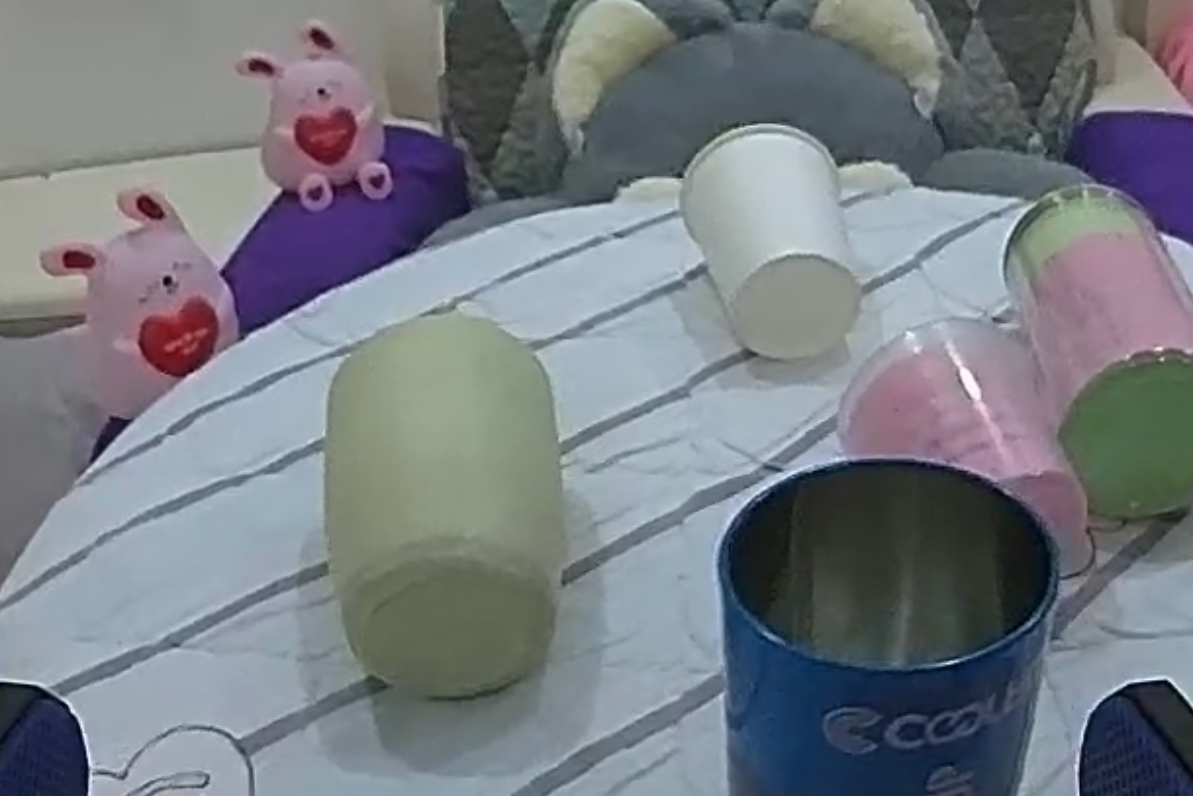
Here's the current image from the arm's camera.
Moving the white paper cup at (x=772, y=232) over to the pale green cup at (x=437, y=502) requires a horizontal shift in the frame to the left.
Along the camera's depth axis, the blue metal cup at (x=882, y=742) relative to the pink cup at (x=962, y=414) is closer.
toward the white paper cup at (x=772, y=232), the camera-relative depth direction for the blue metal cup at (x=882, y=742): farther
